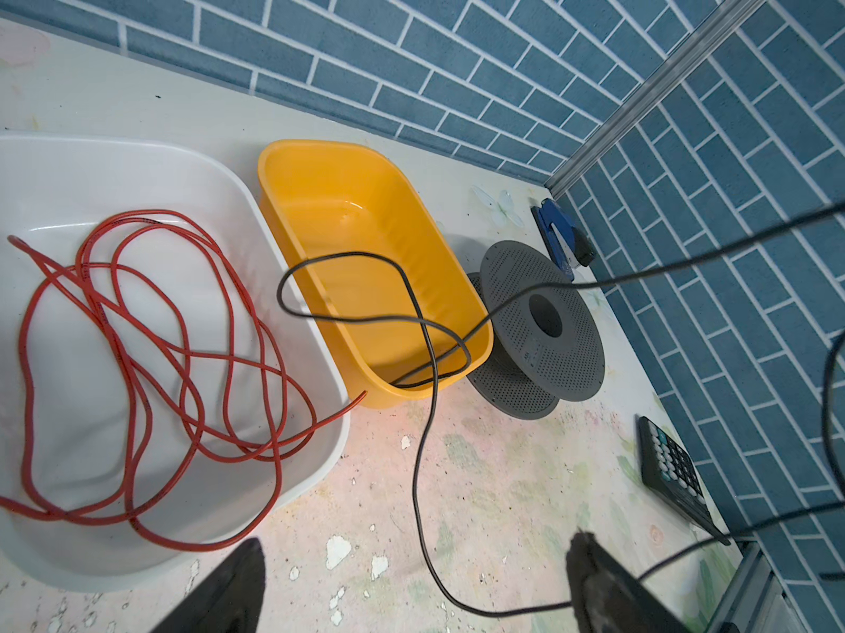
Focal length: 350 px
**With the gripper at the image centre, which of its sides is more likely to bump the grey spool near 566,370, left or right?**
Right

**If the robot turned its wrist camera as little as possible so that the grey spool near 566,370 just slipped out of view, would it turn left or right?**
Left

